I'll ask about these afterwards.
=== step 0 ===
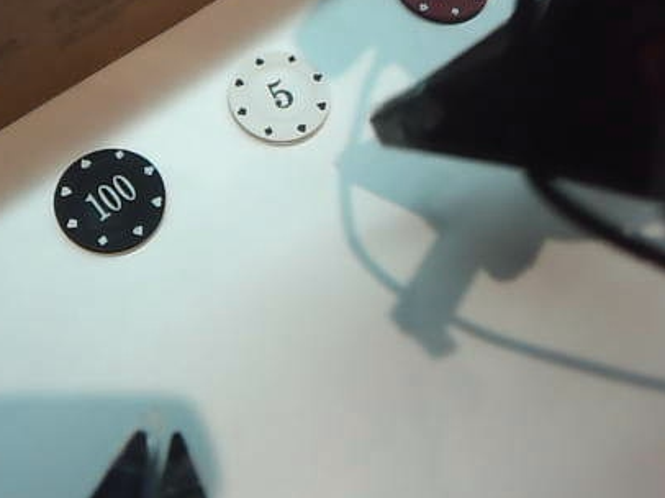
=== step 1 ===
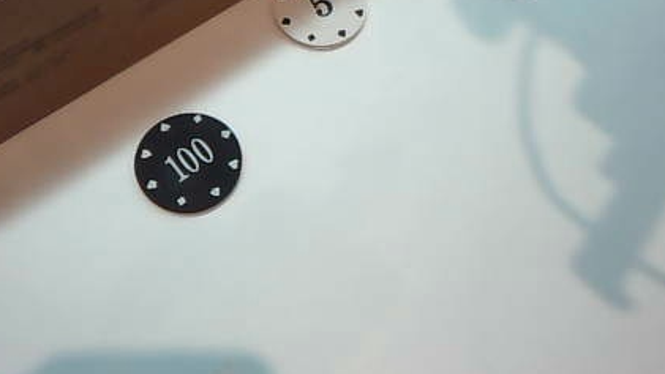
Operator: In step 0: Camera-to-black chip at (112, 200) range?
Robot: 257 mm
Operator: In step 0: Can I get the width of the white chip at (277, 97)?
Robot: 38 mm
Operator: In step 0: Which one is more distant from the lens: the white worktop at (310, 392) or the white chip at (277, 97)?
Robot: the white chip
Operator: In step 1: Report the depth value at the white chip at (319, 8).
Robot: 287 mm
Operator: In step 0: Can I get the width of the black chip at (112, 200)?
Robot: 38 mm
